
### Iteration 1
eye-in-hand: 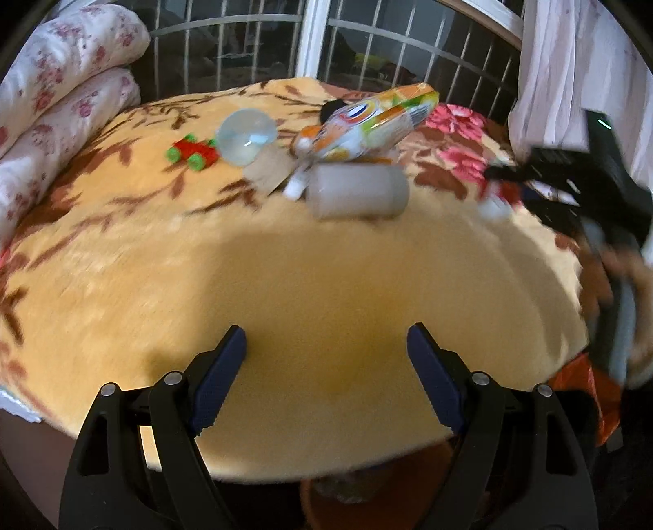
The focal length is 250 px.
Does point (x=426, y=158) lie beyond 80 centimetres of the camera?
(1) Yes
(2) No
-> (2) No

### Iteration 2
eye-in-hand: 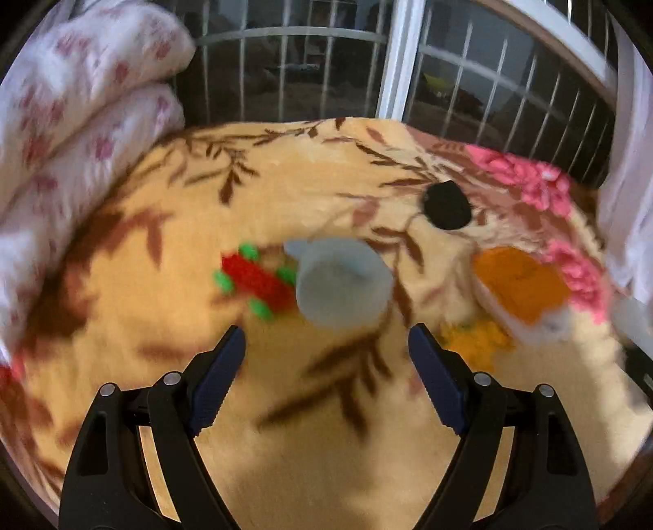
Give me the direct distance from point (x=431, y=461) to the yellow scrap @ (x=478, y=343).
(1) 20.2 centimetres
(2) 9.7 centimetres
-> (2) 9.7 centimetres
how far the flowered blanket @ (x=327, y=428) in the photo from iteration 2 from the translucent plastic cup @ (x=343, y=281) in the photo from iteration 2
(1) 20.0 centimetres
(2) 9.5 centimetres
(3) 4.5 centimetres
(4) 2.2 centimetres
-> (2) 9.5 centimetres

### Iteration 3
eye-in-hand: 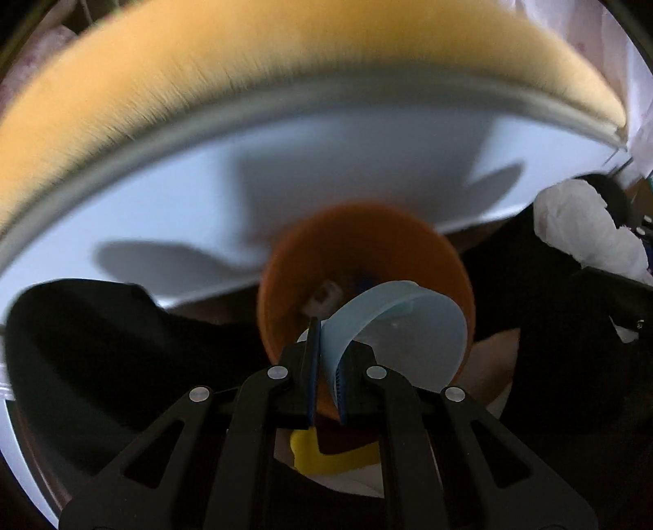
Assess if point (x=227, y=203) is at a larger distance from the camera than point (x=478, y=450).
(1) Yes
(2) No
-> (1) Yes
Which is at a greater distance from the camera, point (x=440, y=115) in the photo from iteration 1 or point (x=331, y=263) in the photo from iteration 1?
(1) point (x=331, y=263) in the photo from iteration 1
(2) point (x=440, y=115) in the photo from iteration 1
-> (2) point (x=440, y=115) in the photo from iteration 1
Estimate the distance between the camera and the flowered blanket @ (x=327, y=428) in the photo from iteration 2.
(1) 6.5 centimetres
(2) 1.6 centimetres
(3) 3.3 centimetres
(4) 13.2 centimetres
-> (4) 13.2 centimetres
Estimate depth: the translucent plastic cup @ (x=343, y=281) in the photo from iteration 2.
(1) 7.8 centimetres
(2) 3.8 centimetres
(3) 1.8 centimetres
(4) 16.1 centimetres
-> (4) 16.1 centimetres
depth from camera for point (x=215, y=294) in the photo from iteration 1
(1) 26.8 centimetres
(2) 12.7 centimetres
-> (2) 12.7 centimetres
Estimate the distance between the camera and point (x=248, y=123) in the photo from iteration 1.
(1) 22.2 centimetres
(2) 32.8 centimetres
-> (1) 22.2 centimetres
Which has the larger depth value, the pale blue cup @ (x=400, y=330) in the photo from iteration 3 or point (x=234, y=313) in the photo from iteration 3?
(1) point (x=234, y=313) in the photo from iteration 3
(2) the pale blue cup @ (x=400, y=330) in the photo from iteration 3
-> (1) point (x=234, y=313) in the photo from iteration 3
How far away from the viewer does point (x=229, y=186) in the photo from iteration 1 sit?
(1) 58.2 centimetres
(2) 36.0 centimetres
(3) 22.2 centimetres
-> (3) 22.2 centimetres
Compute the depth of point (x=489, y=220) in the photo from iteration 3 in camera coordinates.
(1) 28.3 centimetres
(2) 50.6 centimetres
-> (2) 50.6 centimetres
